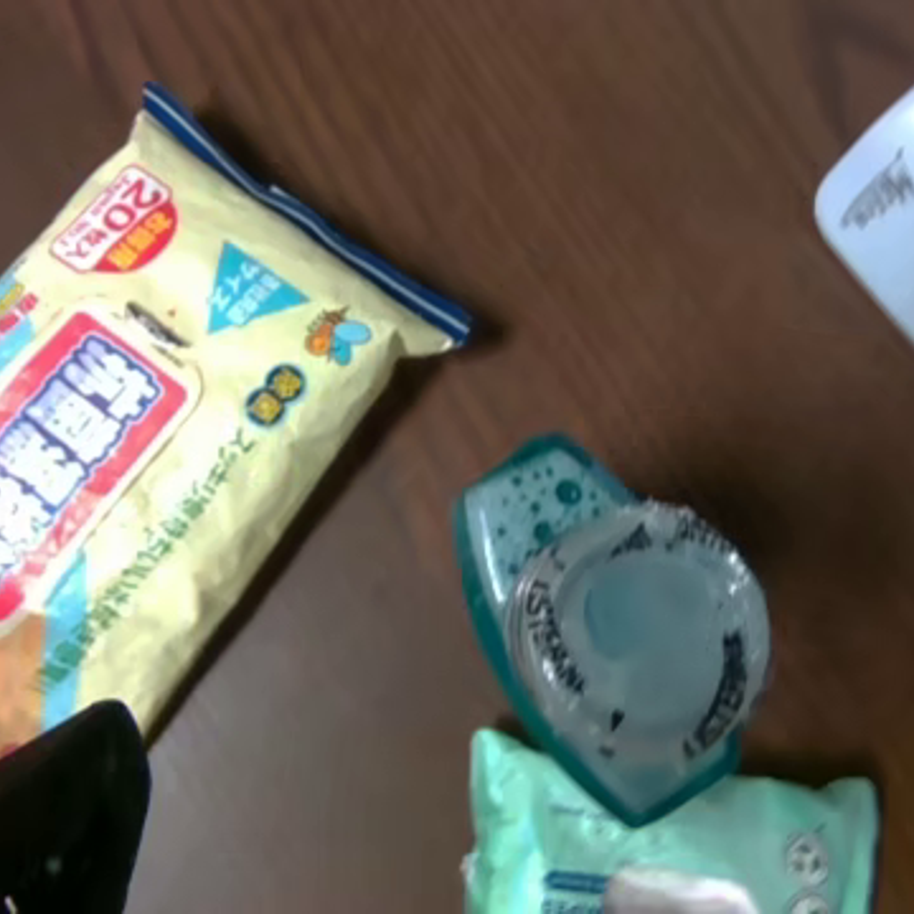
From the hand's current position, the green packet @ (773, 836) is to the right.
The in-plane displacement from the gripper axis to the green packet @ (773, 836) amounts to 2.7 in to the right and 5.0 in down.
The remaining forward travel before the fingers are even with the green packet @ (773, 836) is 3.8 in.
